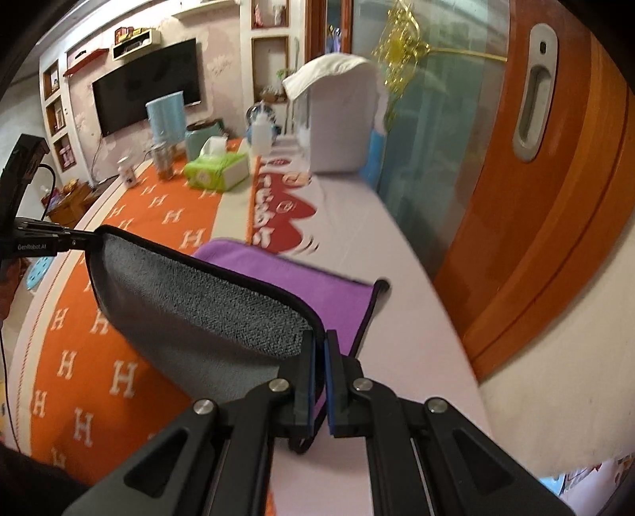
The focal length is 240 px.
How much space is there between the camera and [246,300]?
127 millimetres

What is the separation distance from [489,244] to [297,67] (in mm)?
1940

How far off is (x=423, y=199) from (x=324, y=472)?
46.8 cm

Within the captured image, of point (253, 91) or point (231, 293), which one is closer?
point (231, 293)

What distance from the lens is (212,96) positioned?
1.484 m

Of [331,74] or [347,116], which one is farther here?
[347,116]

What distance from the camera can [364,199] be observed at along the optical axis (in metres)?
0.485

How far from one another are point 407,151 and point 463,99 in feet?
0.644

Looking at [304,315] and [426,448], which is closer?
[426,448]

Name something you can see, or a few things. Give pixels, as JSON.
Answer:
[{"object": "door", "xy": [547, 198]}]

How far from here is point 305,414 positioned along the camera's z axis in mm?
64

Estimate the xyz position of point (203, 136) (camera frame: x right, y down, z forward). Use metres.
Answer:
(-0.310, -0.367, 0.524)

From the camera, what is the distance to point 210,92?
1457mm

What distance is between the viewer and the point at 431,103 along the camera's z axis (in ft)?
0.978

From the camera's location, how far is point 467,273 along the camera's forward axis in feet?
0.911

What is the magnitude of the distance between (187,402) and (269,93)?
6.879 ft

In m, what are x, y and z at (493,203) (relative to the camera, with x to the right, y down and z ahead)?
(0.200, -0.080, 0.215)

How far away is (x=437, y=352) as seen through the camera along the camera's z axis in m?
0.258
